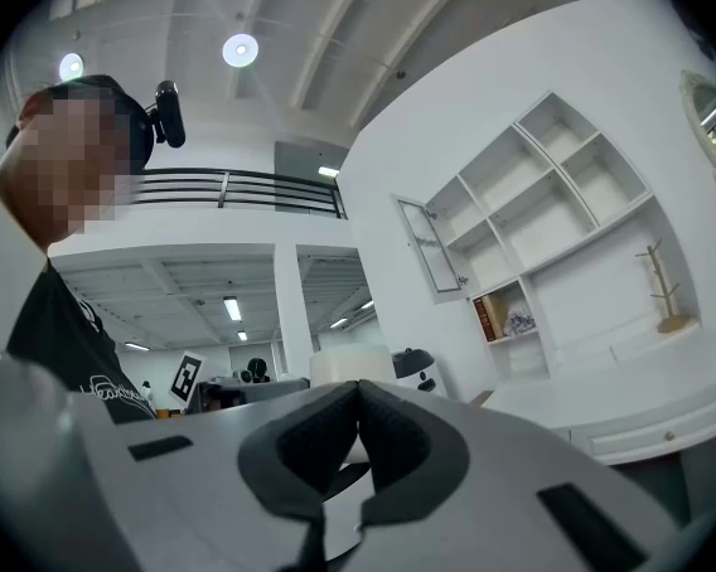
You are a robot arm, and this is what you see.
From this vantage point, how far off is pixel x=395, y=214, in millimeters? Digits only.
1712
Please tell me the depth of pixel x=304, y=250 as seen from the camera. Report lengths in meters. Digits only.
2.057
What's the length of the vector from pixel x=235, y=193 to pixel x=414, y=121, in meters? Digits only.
2.245
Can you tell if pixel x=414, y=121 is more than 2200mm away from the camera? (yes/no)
no
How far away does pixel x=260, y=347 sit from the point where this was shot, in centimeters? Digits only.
577.0
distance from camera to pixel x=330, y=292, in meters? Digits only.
3.965
